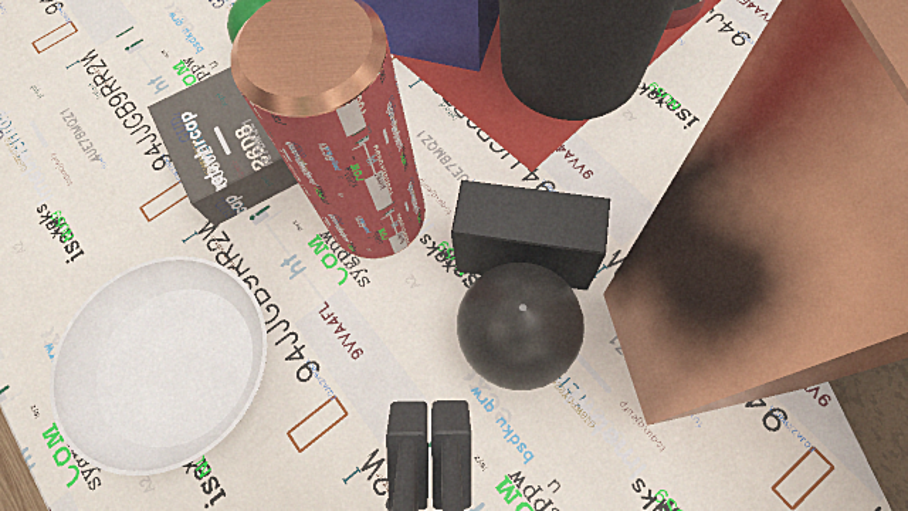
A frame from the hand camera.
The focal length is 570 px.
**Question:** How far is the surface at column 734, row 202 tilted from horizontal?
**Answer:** About 90°.

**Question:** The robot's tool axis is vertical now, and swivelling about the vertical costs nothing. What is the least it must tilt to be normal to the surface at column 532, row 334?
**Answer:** About 23°.

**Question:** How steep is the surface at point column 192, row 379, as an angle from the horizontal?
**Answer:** About 0°.

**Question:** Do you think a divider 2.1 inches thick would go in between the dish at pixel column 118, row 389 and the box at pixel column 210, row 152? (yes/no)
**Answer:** No.

